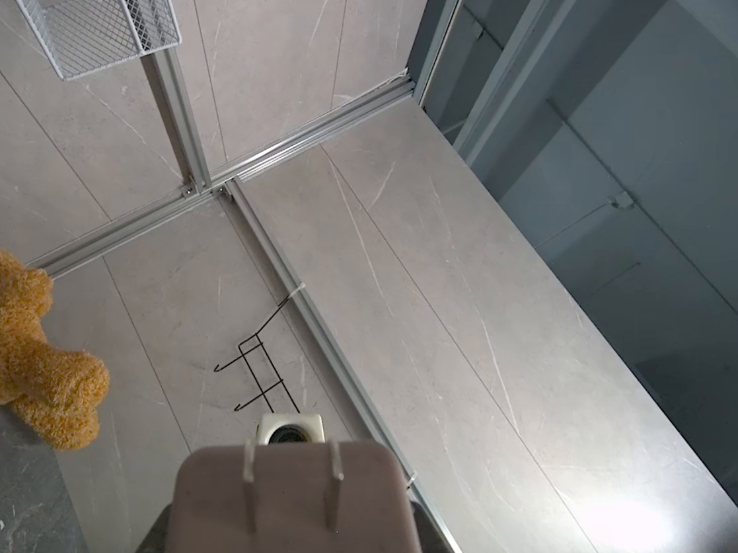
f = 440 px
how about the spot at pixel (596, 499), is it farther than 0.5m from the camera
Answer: yes
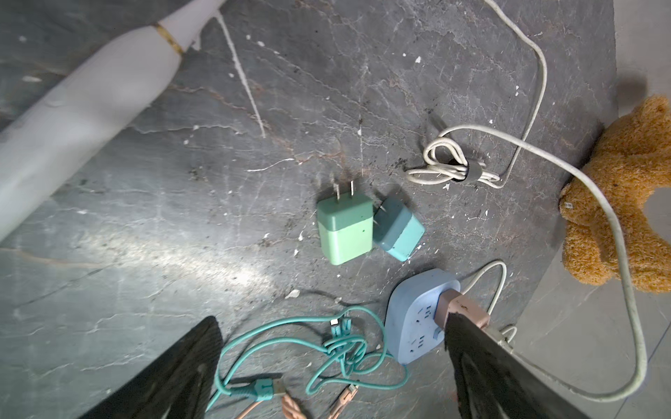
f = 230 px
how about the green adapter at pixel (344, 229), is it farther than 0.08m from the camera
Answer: yes
